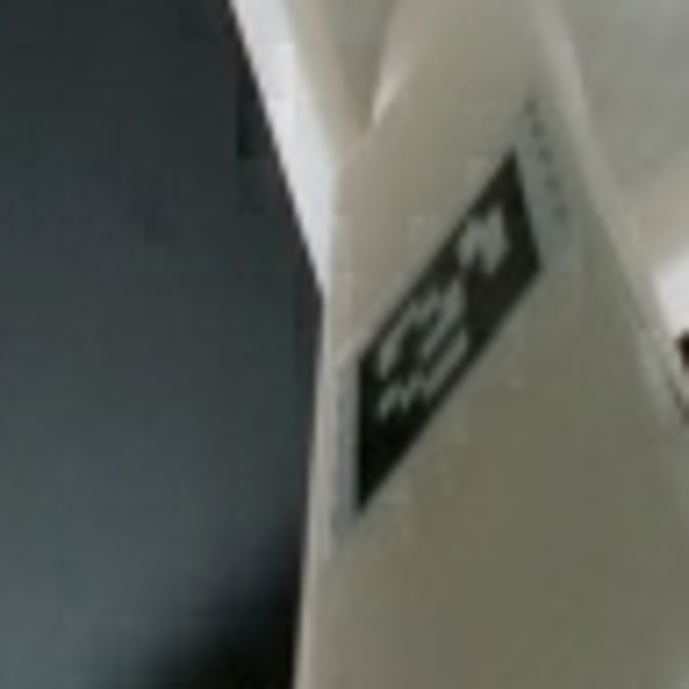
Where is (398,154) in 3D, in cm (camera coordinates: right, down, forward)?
(0.7, -1.4, 14.3)

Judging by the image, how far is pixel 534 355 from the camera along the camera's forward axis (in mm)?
88

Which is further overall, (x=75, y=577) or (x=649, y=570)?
(x=75, y=577)

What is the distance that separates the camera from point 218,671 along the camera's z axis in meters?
0.215

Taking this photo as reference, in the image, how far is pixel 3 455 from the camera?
0.685ft

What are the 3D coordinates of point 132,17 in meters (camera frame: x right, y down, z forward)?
(-0.034, -0.030, 0.190)

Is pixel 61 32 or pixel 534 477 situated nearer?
pixel 534 477

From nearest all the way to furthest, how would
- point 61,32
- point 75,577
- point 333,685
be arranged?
point 333,685 < point 61,32 < point 75,577

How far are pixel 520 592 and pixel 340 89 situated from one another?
0.347 feet

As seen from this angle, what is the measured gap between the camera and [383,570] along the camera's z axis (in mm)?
88

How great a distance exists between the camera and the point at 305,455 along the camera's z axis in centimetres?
20.4

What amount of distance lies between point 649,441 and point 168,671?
15.7 centimetres

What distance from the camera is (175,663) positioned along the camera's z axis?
0.706ft

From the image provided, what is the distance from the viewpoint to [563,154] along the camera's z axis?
0.339 ft

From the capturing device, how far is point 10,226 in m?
0.200

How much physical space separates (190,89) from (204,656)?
6.0cm

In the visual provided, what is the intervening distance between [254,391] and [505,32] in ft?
0.253

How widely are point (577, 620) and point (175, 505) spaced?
0.488 ft

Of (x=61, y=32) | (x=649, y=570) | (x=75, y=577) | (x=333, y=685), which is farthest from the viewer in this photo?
(x=75, y=577)

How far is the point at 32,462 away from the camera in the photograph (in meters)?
0.209

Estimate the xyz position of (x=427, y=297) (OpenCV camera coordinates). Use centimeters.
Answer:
(0.8, -0.3, 11.1)

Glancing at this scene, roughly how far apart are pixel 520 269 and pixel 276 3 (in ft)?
0.227

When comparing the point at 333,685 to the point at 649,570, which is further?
the point at 333,685
